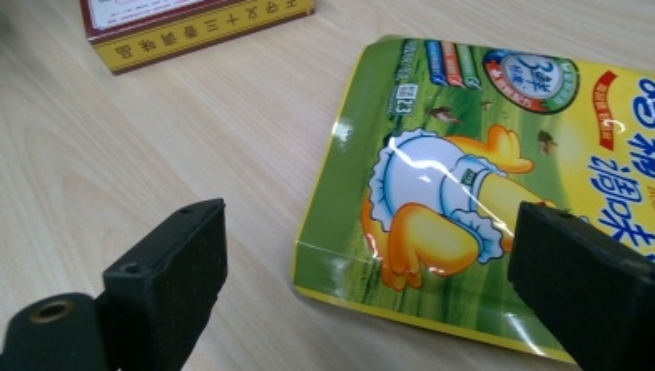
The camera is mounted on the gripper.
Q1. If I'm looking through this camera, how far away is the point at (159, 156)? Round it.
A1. 17 centimetres.

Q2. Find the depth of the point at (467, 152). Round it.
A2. 14 centimetres.

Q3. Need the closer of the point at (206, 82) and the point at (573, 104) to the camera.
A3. The point at (573, 104).

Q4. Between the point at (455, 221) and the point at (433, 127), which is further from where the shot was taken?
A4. The point at (433, 127).

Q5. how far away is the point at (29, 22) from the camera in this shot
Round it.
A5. 23 centimetres.

